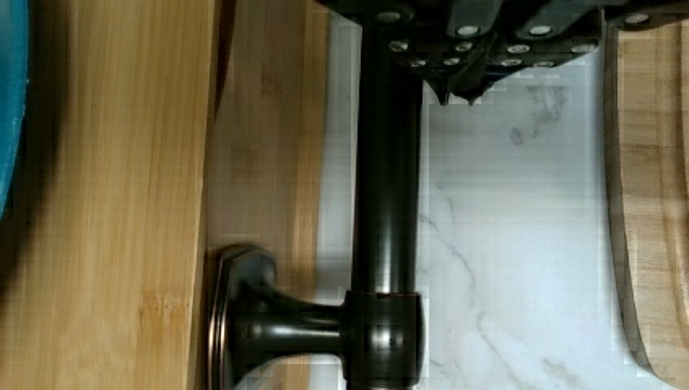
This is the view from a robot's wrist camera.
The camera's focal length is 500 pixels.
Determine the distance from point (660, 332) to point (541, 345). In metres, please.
About 0.05 m, straight-line.
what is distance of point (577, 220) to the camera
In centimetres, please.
The depth is 21 cm.
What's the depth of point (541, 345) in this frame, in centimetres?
21 cm from the camera.
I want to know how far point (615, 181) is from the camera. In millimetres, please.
It's about 209 mm away.
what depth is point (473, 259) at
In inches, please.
About 9 in from the camera.
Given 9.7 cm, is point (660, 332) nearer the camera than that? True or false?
false
